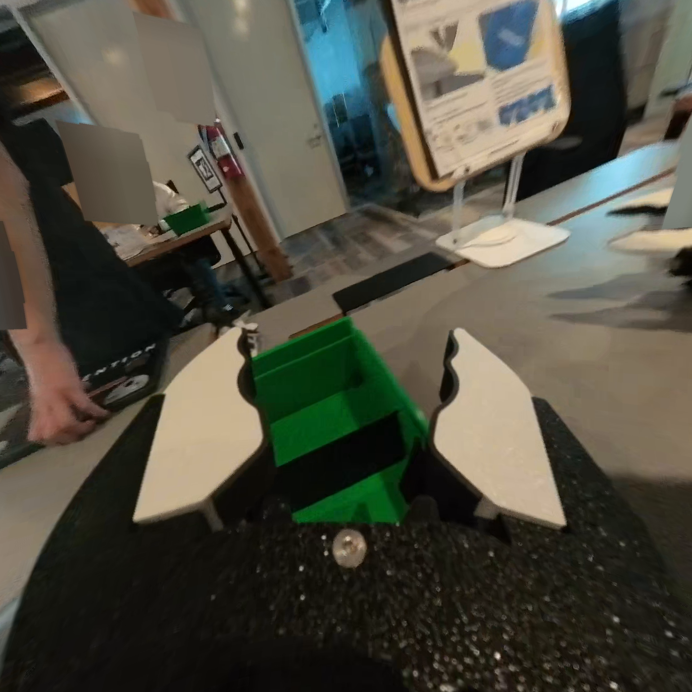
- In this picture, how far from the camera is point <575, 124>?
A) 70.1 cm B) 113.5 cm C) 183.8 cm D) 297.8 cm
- B)
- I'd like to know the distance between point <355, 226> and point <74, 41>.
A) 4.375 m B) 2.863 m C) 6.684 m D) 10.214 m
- B)
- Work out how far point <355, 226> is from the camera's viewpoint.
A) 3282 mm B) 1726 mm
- A)
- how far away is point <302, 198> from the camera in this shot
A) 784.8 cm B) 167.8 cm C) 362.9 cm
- C)
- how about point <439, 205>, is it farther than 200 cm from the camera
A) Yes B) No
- A)
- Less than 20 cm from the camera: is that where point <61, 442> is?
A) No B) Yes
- A)
